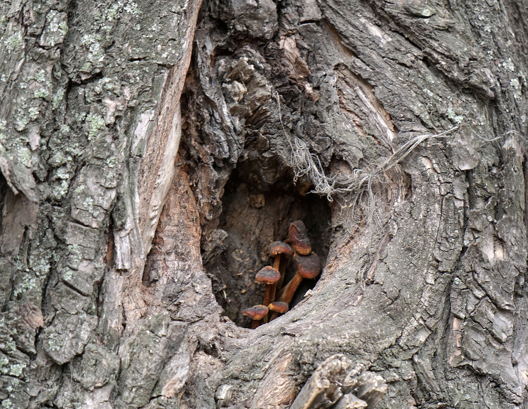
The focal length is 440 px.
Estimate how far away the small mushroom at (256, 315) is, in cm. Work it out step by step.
Endpoints: (267, 306), (251, 328)
Physical span ≈ 17.3 cm
Span in pixels = √((267 − 251)² + (328 − 306)²) = 27 px
Distance = focal length × physical span / span in pixels = 440 × 17.3 / 27 = 281.9 cm
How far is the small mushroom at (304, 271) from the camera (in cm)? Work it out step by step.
Endpoints: (305, 255), (289, 303)
Physical span ≈ 34.2 cm
Span in pixels = √((305 − 289)² + (303 − 255)²) = 51 px
Distance = focal length × physical span / span in pixels = 440 × 34.2 / 51 = 295.1 cm
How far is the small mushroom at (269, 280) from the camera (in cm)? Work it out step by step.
Endpoints: (273, 267), (263, 304)
Physical span ≈ 25.3 cm
Span in pixels = √((273 − 263)² + (304 − 267)²) = 38 px
Distance = focal length × physical span / span in pixels = 440 × 25.3 / 38 = 292.9 cm
